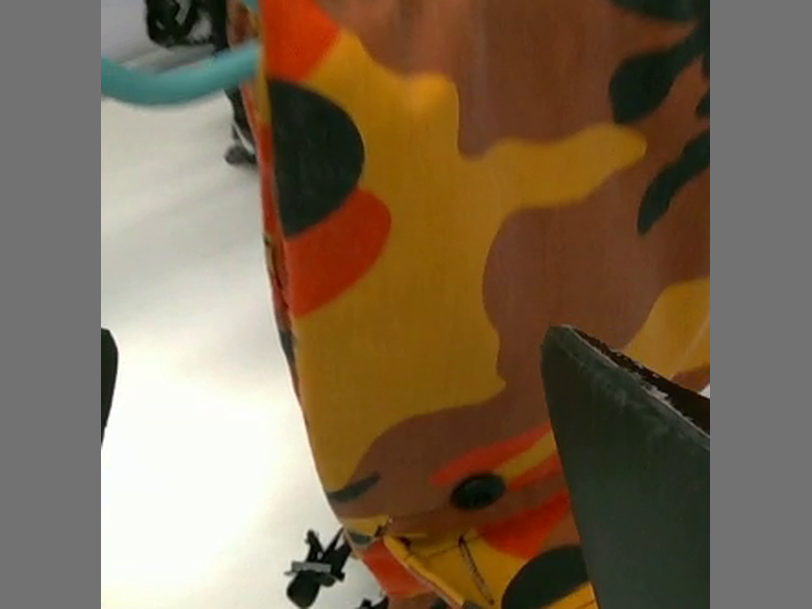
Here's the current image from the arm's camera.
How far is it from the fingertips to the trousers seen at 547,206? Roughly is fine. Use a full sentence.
The trousers seen at 547,206 lies roughly 8cm from the fingertips.

